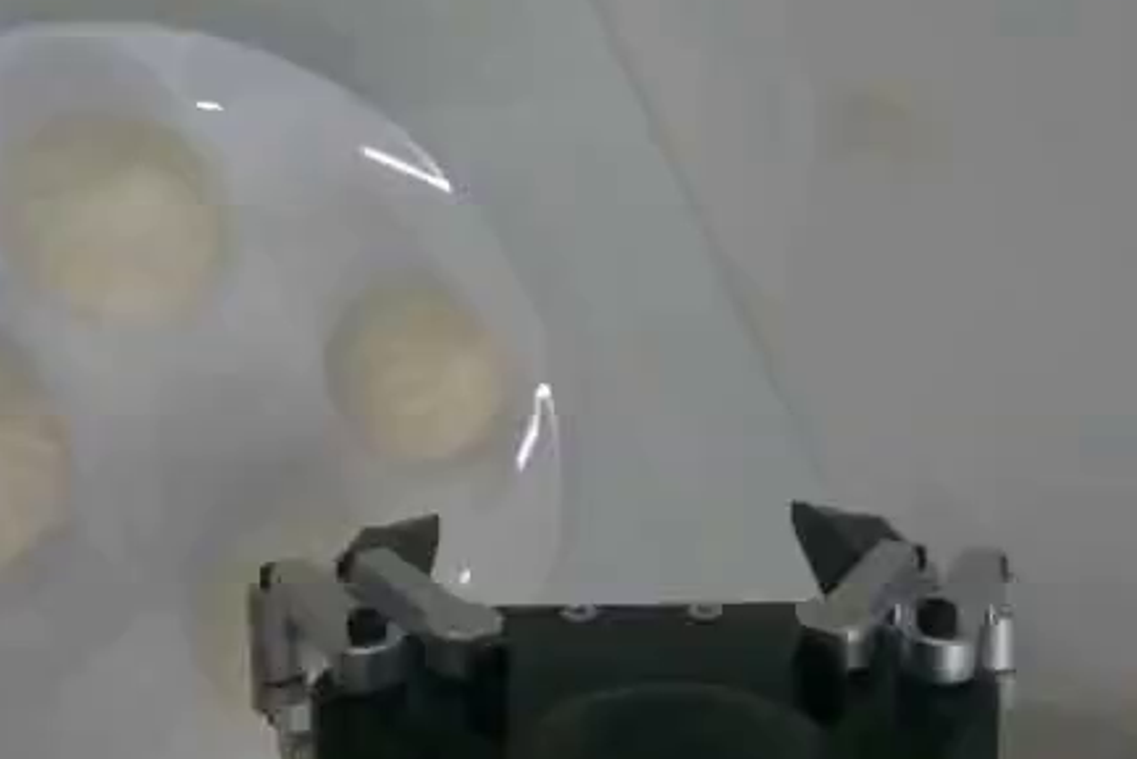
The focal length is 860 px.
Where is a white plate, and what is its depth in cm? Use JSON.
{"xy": [211, 439], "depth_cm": 33.9}
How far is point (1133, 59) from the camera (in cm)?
43.3
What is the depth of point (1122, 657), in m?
0.51
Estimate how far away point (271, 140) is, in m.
0.39
